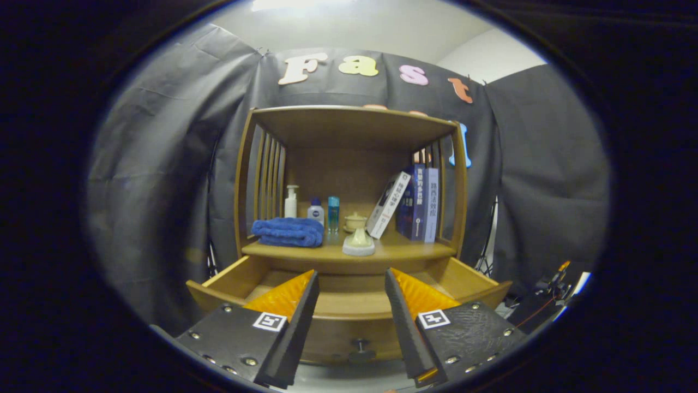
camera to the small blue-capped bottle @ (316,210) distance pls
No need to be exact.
637 mm
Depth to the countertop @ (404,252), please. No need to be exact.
402 mm
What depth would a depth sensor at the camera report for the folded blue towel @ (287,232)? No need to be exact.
401 mm
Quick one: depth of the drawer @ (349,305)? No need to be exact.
331 mm
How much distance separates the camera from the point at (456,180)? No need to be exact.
421 mm
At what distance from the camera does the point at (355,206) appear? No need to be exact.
724 mm
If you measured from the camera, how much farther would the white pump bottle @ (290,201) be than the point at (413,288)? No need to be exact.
509 mm
